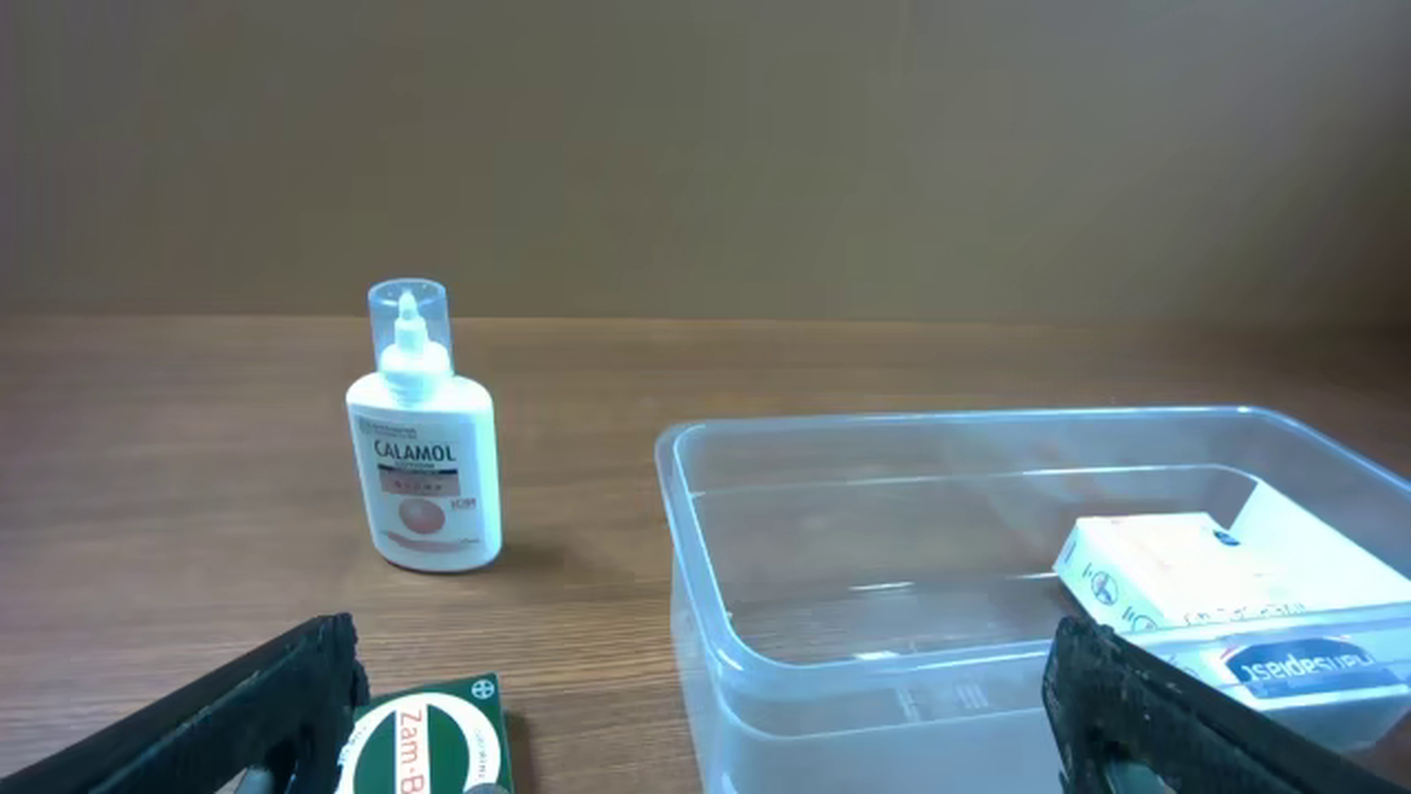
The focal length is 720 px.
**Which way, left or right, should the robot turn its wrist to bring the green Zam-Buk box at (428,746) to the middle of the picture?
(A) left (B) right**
(A)

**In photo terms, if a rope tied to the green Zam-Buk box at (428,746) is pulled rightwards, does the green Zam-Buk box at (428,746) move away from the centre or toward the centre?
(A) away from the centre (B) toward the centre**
(B)

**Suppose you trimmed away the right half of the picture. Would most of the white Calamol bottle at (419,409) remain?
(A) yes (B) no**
(A)

